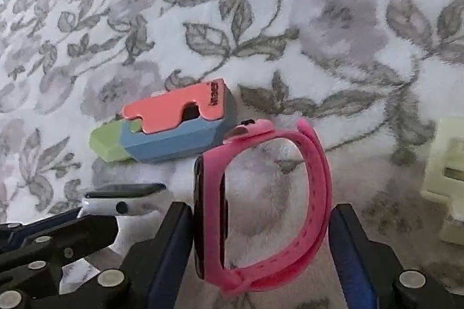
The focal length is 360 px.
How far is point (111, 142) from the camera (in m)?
0.21
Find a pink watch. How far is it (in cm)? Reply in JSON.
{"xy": [278, 269], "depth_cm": 11.9}
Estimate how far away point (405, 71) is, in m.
0.19
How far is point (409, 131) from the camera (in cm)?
17.3
